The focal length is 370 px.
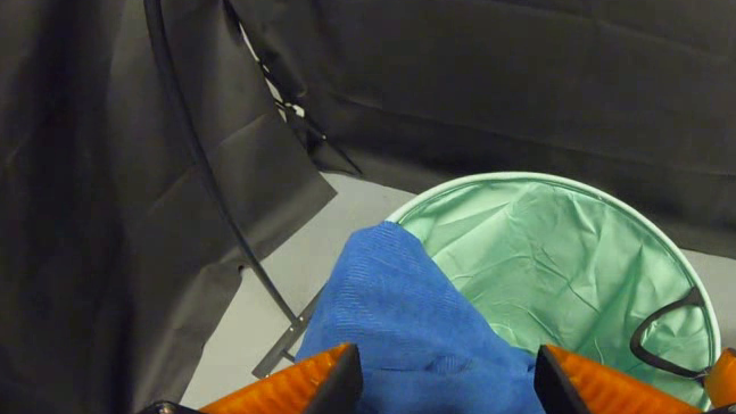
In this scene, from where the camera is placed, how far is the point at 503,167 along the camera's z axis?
0.872 meters

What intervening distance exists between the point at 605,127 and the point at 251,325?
968 millimetres

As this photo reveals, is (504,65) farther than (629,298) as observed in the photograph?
Yes

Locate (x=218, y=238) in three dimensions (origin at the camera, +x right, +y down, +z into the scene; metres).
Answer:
(-0.392, 0.091, 0.888)

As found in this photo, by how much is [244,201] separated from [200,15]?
1.737 feet

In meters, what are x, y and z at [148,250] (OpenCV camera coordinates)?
(-0.531, 0.117, 0.746)

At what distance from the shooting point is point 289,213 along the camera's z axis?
100.5cm

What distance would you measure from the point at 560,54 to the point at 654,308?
1.791 feet

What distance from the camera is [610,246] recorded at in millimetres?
391

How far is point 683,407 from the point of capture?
0.201ft

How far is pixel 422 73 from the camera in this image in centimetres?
74.6

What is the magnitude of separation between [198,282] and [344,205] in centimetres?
48.2

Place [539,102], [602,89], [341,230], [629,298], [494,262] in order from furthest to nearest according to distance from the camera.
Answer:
[341,230], [539,102], [602,89], [494,262], [629,298]

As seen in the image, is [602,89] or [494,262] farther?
[602,89]

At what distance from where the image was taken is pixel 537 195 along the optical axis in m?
0.411

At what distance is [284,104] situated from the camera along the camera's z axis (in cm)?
90.5

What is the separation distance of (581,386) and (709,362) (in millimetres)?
319

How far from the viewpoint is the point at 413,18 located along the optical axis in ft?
2.110

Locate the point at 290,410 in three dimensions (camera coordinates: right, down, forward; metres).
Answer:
(-0.029, 0.071, 0.097)

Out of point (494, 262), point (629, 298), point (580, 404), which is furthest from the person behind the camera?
point (494, 262)

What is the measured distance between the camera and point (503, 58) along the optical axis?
0.633 meters

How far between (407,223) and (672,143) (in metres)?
0.683

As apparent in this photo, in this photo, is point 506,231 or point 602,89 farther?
point 602,89
